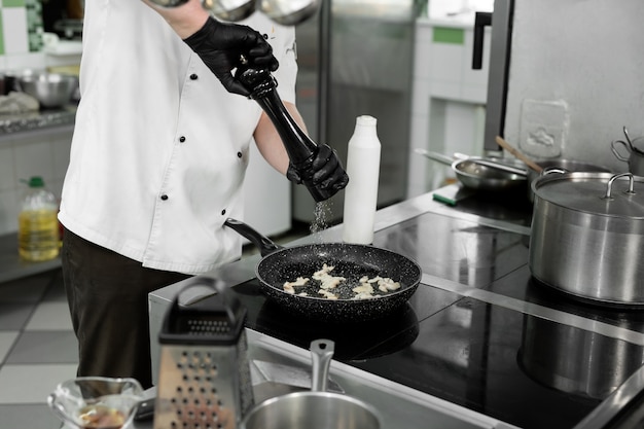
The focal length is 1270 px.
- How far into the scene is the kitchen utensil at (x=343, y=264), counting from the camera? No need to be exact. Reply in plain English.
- The depth is 8 ft.
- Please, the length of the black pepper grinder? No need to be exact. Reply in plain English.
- Best guess, 1 ft.
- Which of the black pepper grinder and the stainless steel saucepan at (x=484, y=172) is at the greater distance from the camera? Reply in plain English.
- The stainless steel saucepan, it's more distant.
